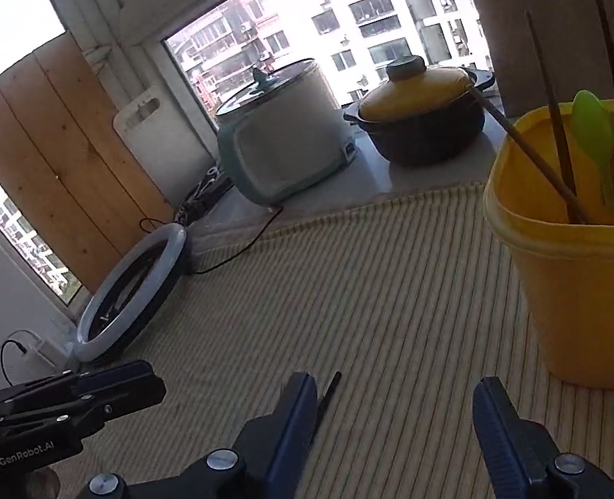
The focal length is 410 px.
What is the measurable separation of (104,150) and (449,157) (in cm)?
59.7

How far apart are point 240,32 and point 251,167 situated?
0.336 metres

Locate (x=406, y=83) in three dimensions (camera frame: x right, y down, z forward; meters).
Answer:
(0.112, -0.202, 0.455)

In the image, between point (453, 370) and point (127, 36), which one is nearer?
point (453, 370)

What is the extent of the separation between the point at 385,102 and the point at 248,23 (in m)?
0.377

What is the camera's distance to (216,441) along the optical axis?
0.323 meters

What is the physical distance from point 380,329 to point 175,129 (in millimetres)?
672

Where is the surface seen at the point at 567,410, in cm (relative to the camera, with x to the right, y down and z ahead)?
(15.4, 9.8, 19.7)

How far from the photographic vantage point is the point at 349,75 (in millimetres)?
675

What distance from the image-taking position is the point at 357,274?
39.1cm

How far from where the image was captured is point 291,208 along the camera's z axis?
22.16 inches

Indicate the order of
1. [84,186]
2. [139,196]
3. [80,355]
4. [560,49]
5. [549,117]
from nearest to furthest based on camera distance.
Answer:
[549,117]
[560,49]
[80,355]
[84,186]
[139,196]

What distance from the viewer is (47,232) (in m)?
0.593

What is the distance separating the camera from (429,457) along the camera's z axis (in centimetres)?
22.6

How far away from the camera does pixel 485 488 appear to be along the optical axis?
19.2cm

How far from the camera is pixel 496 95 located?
1.771 ft

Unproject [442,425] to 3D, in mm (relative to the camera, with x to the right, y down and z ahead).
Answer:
(85, 114, 238)

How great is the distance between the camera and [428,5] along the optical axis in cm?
52.9

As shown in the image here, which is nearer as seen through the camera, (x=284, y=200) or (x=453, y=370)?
(x=453, y=370)

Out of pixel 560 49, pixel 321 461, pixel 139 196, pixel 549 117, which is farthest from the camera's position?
pixel 139 196

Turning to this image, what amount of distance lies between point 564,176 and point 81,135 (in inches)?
29.02

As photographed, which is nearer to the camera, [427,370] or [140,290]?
[427,370]

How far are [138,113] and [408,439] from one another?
29.74 inches
